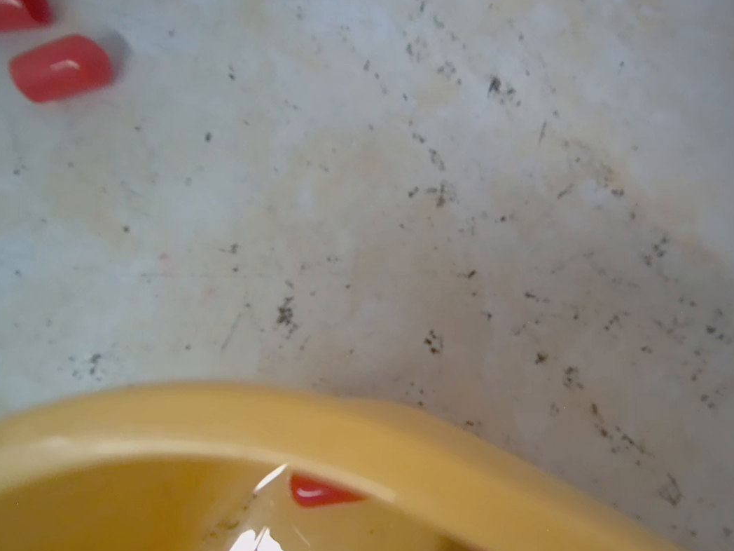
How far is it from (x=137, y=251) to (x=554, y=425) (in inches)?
3.91

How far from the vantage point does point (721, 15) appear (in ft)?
0.299

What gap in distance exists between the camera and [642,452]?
9.0 centimetres

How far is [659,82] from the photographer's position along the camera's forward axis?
0.307 ft

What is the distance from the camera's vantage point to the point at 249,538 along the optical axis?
10.7 cm

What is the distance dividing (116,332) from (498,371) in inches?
3.37

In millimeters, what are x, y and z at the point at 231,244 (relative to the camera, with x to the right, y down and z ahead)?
(-28, -6, 114)

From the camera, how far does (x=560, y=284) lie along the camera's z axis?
0.096 meters

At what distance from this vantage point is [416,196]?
0.345ft

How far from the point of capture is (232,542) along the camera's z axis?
0.108m

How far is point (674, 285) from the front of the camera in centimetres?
9.0

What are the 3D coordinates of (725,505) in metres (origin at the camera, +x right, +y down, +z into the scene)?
(0.077, 0.046, 0.085)

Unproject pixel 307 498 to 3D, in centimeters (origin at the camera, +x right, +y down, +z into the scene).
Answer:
(-1.1, 4.4, 10.1)

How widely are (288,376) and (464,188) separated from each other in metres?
0.055

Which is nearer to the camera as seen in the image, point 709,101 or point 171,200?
point 709,101

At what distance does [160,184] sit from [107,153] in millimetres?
14

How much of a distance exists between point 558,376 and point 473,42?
7.1 cm

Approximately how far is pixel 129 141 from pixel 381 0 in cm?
6.3

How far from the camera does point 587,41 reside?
9.8 cm

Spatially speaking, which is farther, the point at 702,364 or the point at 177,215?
the point at 177,215
